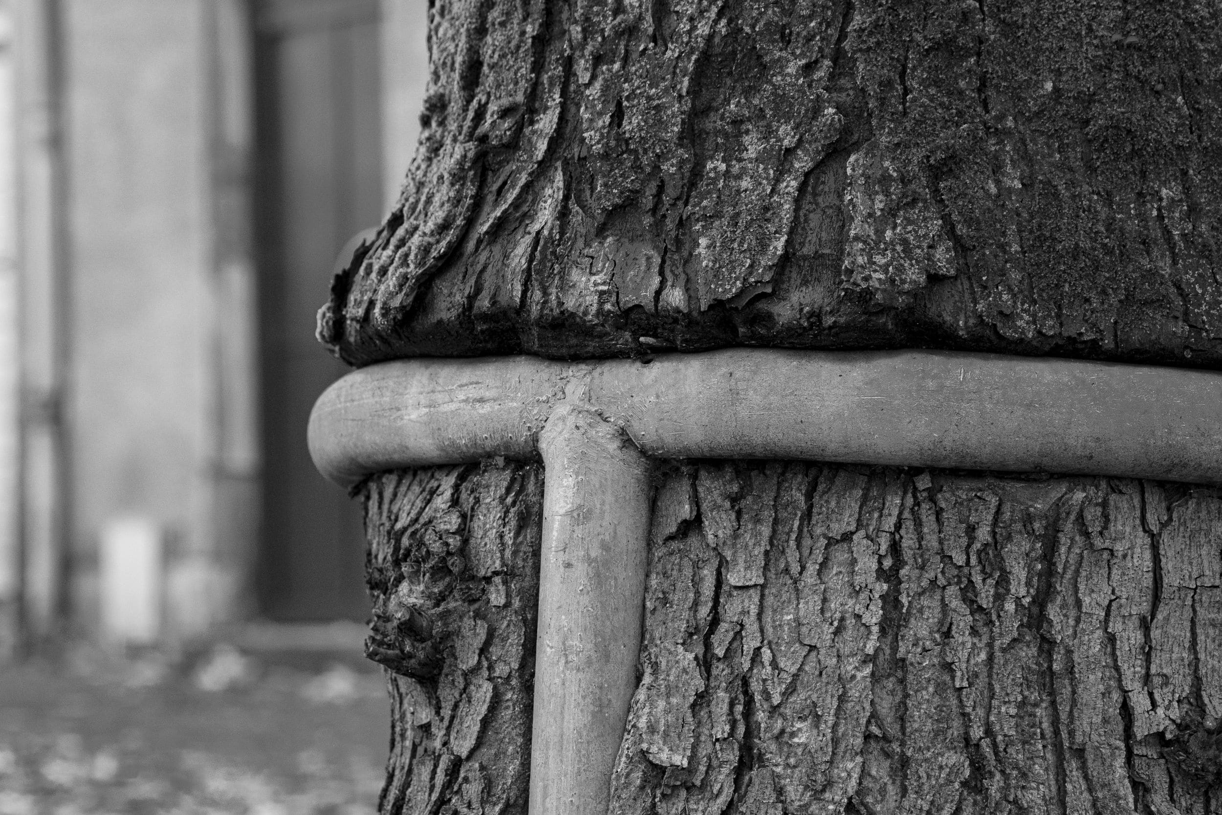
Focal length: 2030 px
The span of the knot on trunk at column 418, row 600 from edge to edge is 0.039 m.
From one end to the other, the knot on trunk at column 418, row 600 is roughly 0.070 m.
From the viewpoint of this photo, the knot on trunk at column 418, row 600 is 0.826 m away.
